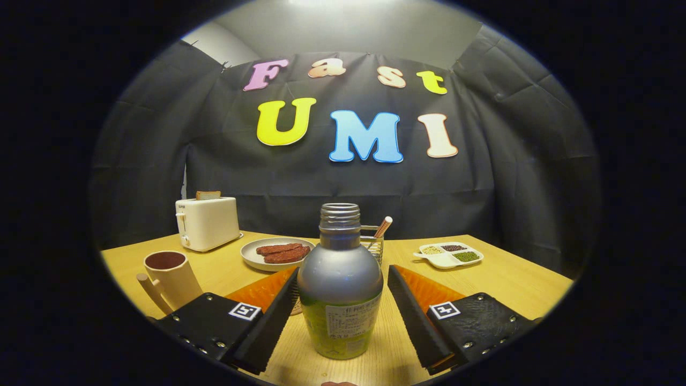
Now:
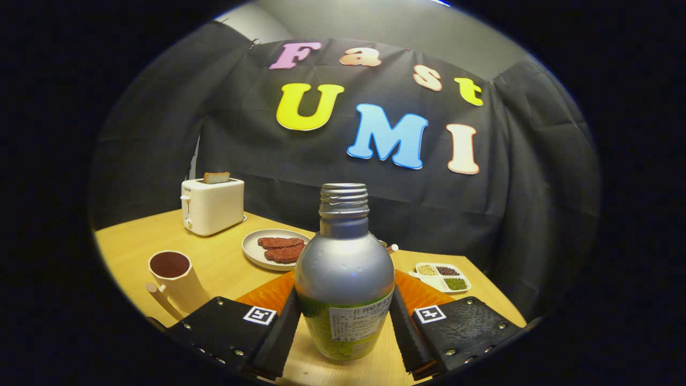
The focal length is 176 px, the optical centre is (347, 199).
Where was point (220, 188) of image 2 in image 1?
[213, 203]
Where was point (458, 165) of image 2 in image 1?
[437, 151]
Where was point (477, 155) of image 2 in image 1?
[452, 138]
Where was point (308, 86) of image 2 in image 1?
[283, 102]
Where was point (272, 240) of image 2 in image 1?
[270, 247]
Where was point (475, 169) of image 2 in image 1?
[454, 151]
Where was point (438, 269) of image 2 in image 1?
[443, 247]
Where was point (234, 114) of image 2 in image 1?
[217, 139]
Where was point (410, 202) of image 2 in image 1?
[400, 194]
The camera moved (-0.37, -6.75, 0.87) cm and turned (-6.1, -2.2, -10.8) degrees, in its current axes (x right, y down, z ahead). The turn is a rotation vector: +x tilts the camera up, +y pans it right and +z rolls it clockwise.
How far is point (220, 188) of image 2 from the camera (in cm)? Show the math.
Same point in image 1: (213, 203)
Lens distortion: too large to triangulate
Depth ≈ 40.5 cm
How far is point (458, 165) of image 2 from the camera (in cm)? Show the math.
Same point in image 1: (437, 151)
Lens distortion: too large to triangulate
Depth ≈ 65.5 cm
